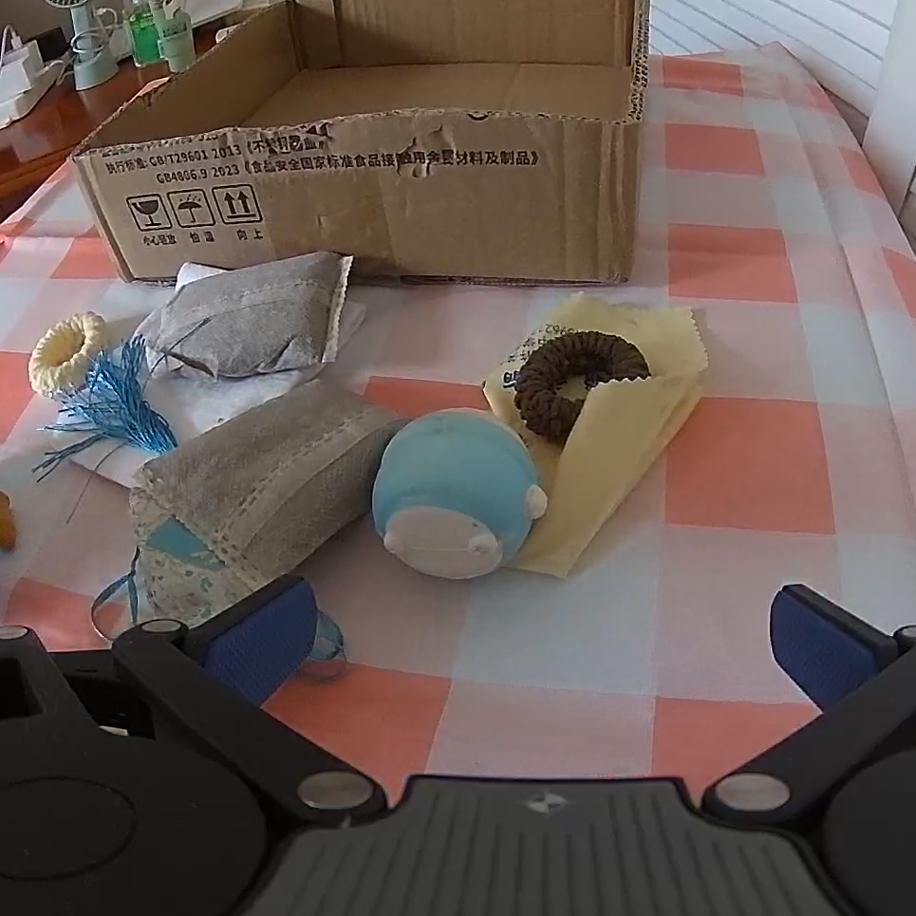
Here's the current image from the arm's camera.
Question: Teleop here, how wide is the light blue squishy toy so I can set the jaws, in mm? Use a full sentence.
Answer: The true width of the light blue squishy toy is 46 mm.

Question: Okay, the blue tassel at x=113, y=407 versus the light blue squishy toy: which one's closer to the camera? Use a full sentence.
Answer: Of the light blue squishy toy and the blue tassel at x=113, y=407, the one nearer the lens is the light blue squishy toy.

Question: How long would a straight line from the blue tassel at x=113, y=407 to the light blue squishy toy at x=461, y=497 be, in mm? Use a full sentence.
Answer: In the real scene, the blue tassel at x=113, y=407 and the light blue squishy toy at x=461, y=497 are separated by 169 mm, point to point.

